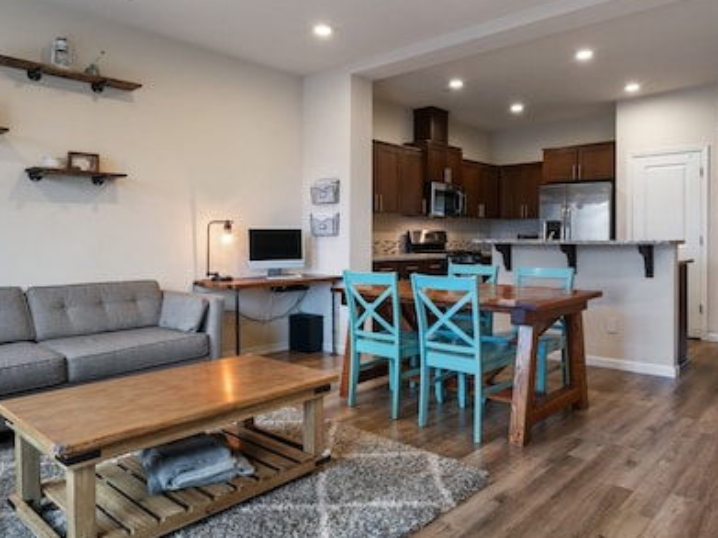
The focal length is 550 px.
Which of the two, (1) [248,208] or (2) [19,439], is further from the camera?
(1) [248,208]

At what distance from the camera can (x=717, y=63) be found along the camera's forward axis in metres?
4.80

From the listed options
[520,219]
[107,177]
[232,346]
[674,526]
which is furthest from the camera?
[520,219]

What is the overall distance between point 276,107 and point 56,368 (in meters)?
3.15

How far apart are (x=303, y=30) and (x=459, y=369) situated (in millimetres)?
2874

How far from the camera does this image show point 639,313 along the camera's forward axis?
4.42 metres

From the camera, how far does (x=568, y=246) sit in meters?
4.71

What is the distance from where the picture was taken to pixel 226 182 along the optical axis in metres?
5.00

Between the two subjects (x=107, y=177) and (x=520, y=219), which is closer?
(x=107, y=177)

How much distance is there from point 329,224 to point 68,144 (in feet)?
7.33

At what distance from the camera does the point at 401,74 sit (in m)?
5.34

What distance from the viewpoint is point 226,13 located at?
13.1 ft

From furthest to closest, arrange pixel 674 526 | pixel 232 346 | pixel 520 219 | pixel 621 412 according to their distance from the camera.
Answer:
1. pixel 520 219
2. pixel 232 346
3. pixel 621 412
4. pixel 674 526

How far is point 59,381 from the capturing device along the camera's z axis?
3.20m

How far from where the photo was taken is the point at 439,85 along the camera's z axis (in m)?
5.85

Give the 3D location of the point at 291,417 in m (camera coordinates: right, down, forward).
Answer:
(-0.41, 0.90, 3.40)

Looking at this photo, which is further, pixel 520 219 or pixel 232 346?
pixel 520 219

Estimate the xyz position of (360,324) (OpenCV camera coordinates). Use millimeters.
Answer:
(18, 356, 3606)

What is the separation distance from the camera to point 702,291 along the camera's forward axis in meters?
5.63

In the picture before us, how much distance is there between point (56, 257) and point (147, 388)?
206 cm

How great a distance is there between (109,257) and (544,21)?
3598 millimetres

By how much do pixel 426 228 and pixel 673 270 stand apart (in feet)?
11.8

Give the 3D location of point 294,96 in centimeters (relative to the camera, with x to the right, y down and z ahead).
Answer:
(-62, -171, 549)
